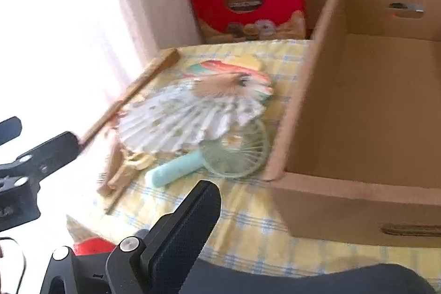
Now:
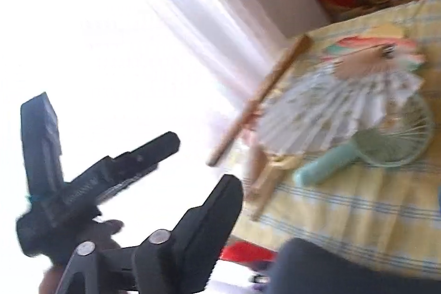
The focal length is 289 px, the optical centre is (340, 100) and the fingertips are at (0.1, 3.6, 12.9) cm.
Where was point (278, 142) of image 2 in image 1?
[135, 141]
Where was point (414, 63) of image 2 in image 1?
[263, 94]
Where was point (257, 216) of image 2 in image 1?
[110, 210]
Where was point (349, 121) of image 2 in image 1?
[197, 131]
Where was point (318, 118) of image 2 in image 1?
[172, 125]
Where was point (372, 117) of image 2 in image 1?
[217, 131]
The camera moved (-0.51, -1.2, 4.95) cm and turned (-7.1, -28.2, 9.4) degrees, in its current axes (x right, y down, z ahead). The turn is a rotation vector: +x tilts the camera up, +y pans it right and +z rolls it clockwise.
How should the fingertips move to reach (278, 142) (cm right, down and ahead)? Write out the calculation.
Match in image 1: (135, 141)
Lens distortion: too large to triangulate
Depth by eye ≈ 29.9 cm
Right of the camera ≈ -6.6 cm
Down from the camera ≈ 4.5 cm
Offset = (right, down, depth) - fingertips = (-6.6, 4.5, 29.9) - (0.1, 3.6, 12.9) = (-6.7, 0.9, 17.0) cm
Would closing now pinch that exact spot? no
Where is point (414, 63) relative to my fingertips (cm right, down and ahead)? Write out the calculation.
Match in image 1: (263, 94)
Lens distortion: small
Without the rotation = (263, 94) rotated by (7.1, 28.2, -9.4) degrees = (405, 58)
Disparity in x = 405 - 414 = -9 px, too small to triangulate
Depth by eye ≈ 35.5 cm
Right of the camera ≈ 9.4 cm
Down from the camera ≈ -4.6 cm
Offset = (right, down, depth) - fingertips = (9.4, -4.6, 35.5) - (0.1, 3.6, 12.9) = (9.3, -8.2, 22.6) cm
Would closing now pinch that exact spot? no
